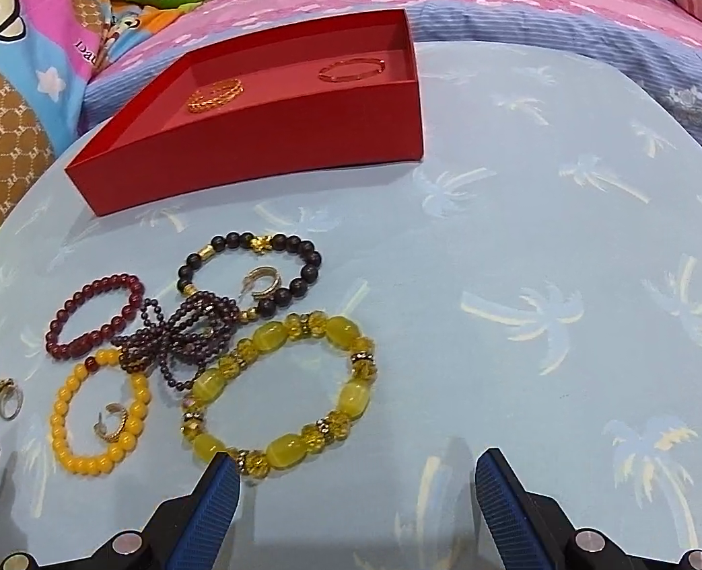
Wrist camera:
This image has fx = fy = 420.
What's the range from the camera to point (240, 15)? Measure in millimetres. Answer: 543 millimetres or so.
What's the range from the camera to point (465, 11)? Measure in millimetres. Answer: 403 millimetres or so.
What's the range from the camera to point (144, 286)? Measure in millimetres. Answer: 206 millimetres or so.
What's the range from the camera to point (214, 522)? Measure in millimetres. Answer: 88 millimetres or so.
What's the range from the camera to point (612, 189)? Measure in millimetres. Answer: 197 millimetres or so.
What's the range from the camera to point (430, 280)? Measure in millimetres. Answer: 173 millimetres or so.
